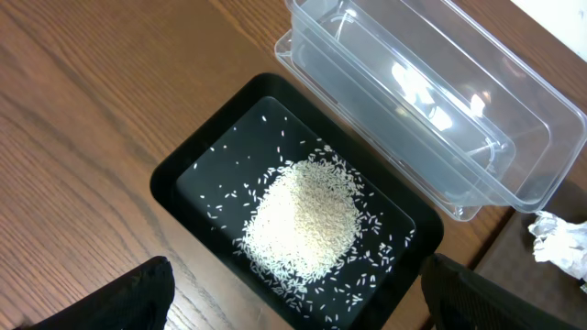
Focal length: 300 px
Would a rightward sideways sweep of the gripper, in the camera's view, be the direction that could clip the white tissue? yes
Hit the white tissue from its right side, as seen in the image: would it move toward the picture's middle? yes
